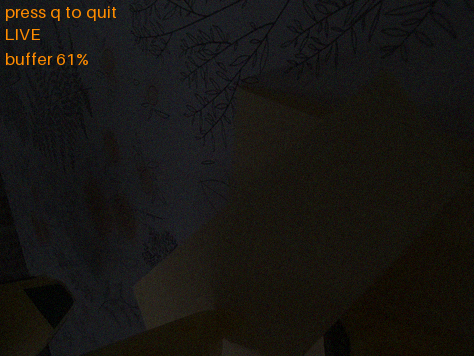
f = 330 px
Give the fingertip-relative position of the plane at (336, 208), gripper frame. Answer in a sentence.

Move the gripper 1.3 cm to the right, 3.8 cm up and 0.3 cm back.

